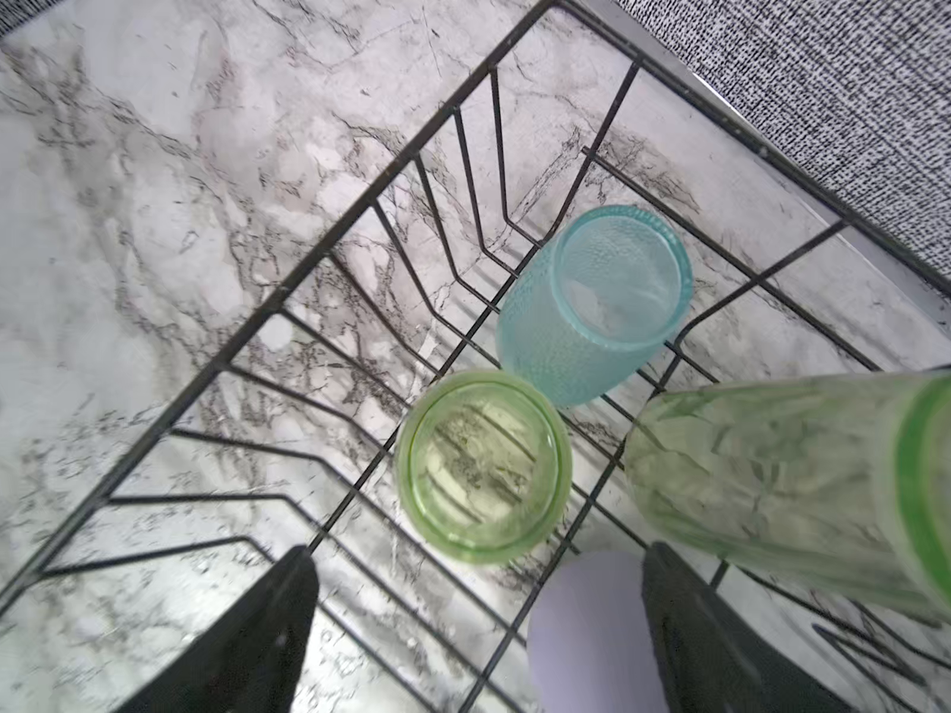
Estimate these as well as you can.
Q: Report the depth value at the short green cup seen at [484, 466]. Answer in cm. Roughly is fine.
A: About 14 centimetres from the camera.
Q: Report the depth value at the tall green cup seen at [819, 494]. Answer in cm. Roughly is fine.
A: About 12 centimetres from the camera.
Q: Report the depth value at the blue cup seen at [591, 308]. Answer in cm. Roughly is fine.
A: About 14 centimetres from the camera.
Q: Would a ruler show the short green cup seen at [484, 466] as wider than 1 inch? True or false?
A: true
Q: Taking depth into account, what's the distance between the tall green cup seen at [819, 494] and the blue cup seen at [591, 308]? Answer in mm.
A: My estimate is 84 millimetres.
